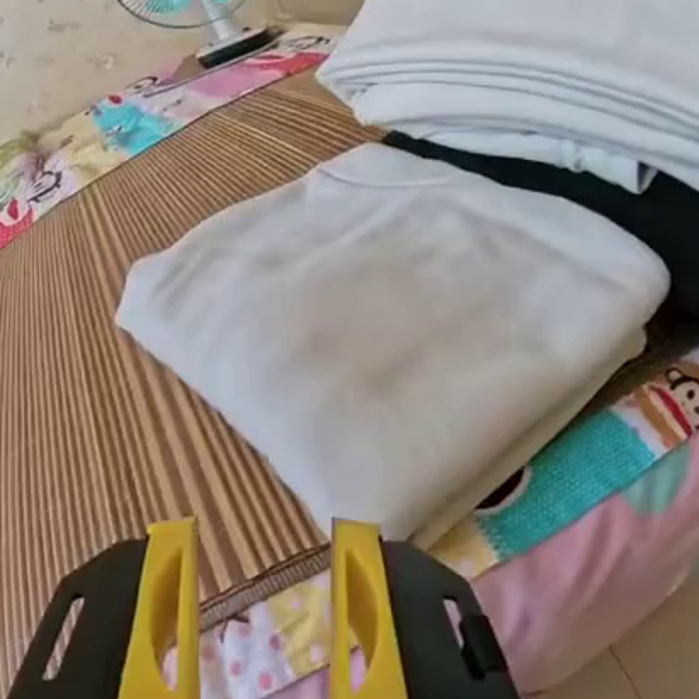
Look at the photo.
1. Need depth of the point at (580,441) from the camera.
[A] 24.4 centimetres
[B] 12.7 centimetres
[A] 24.4 centimetres
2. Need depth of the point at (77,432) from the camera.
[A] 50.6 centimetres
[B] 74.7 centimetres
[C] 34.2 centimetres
[C] 34.2 centimetres
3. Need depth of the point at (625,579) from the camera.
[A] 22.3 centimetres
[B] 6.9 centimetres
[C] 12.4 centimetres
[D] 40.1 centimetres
[A] 22.3 centimetres
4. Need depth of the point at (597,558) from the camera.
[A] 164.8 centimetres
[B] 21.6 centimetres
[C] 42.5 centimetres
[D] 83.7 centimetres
[B] 21.6 centimetres
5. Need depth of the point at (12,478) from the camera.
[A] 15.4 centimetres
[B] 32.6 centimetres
[B] 32.6 centimetres
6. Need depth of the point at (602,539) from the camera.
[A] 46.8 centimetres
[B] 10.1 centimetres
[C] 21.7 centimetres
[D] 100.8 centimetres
[C] 21.7 centimetres
